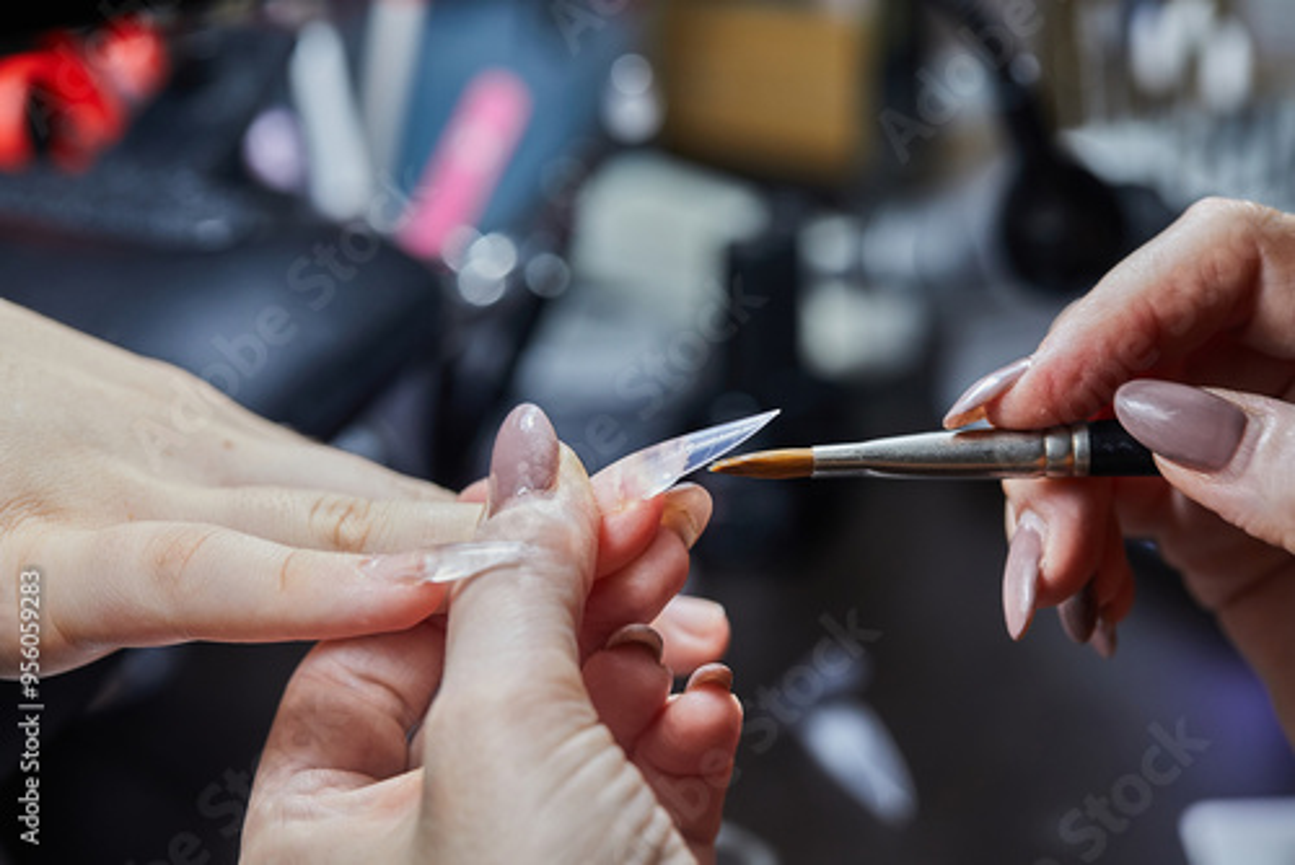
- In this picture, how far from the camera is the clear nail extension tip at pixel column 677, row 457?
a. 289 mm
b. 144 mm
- a.
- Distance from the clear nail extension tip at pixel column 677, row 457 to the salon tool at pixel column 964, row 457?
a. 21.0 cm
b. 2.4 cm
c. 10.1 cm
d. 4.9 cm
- d.
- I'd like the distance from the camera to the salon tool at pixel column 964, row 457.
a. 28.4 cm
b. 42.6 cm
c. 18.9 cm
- a.
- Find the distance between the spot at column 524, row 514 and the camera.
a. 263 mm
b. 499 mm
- a.
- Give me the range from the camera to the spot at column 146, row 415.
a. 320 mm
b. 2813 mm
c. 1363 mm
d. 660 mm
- a.
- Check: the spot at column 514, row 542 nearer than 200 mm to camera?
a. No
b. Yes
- a.
